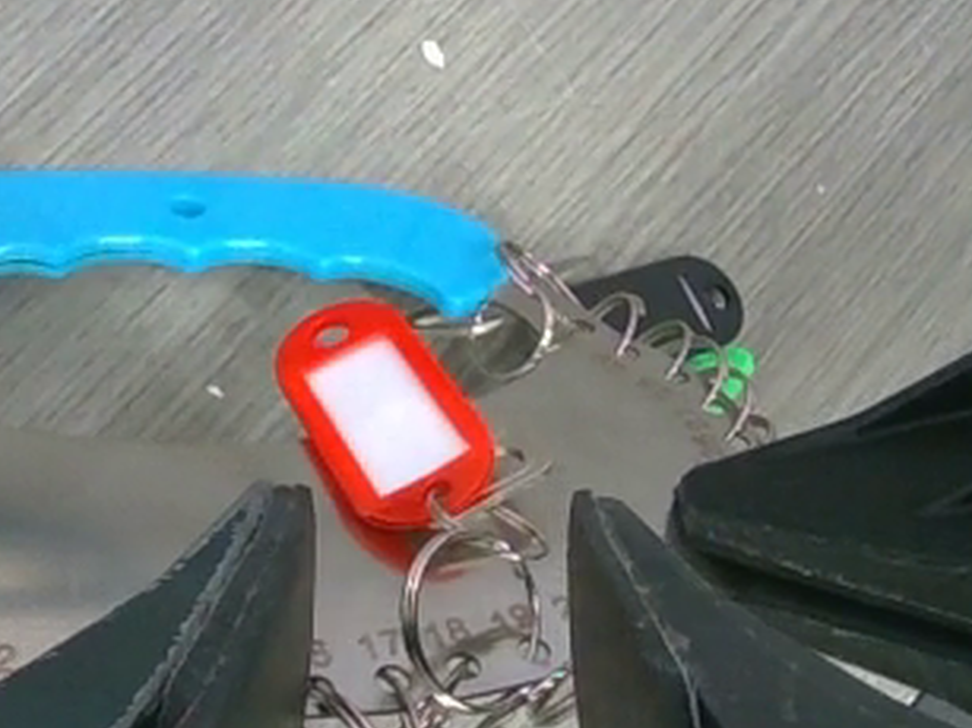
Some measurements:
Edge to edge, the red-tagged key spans 2.3 cm.
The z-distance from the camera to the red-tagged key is 18.2 cm.
